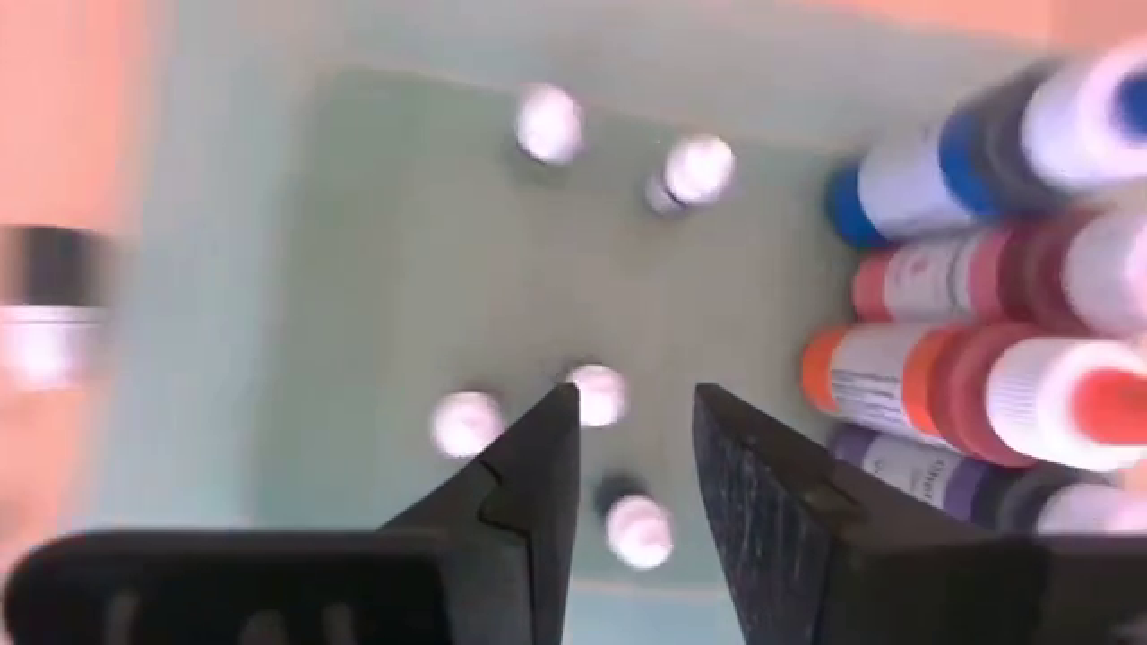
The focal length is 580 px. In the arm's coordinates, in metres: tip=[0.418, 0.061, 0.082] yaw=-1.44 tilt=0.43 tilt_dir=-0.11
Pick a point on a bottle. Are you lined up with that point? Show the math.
Bottle: pixel (1065, 382)
Where the gripper would land: (587, 399)
Gap right in the picture ≈ 0.092 m
Gap up in the picture ≈ 0.007 m
Picture right, in the arm's axes = (cos(yaw), sin(yaw)) = (cos(-1.44), sin(-1.44)) = (0.130, -0.991)
Picture up, in the arm's axes = (-sin(yaw), cos(yaw)) = (0.991, 0.130)
Move = gap right · picture right + gap up · picture up = 0.092 · (0.130, -0.991) + 0.007 · (0.991, 0.130) = (0.019, -0.090) m
Goal = tip + move = (0.418, 0.061) + (0.019, -0.090) = (0.437, -0.029) m
Length of the move = √(0.019² + (-0.090)²) = 0.092 m
Lined up (within 0.02 m)? 0.092 ≥ 0.02, so no
